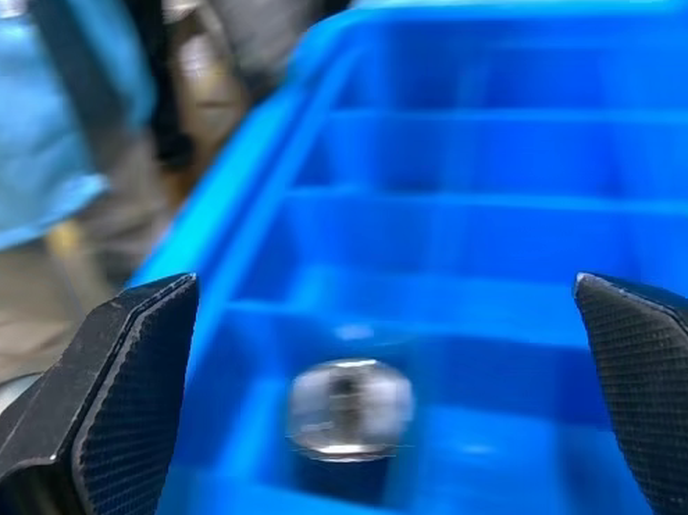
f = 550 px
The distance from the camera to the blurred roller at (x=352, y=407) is 13.5 centimetres.
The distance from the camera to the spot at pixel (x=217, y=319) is 14.2 centimetres.
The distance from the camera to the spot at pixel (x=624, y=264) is 16.3 centimetres.
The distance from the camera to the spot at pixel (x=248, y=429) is 14.9 centimetres.
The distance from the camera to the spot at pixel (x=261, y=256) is 16.7 centimetres.
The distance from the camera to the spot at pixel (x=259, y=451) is 14.5 centimetres.
